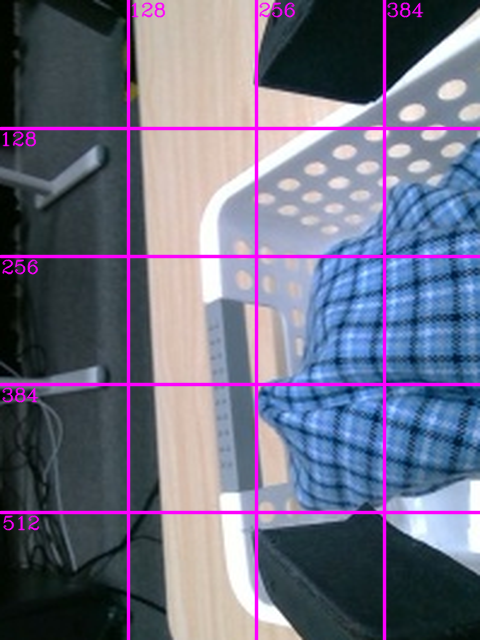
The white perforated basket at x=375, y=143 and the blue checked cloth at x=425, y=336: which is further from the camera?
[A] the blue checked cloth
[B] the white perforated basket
B

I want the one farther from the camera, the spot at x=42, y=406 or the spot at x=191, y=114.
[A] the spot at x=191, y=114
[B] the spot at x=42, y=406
B

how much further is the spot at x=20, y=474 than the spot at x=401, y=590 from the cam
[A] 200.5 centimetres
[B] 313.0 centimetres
A

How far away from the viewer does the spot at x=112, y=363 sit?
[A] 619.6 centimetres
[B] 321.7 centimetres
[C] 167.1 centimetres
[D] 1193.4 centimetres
C

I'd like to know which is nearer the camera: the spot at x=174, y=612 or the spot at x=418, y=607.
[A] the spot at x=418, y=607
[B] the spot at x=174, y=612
A

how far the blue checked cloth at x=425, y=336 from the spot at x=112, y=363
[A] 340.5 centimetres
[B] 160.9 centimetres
B

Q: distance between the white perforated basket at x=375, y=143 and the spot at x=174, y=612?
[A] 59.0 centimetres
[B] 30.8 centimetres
B

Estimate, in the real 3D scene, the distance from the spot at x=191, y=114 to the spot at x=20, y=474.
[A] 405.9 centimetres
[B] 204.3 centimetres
B

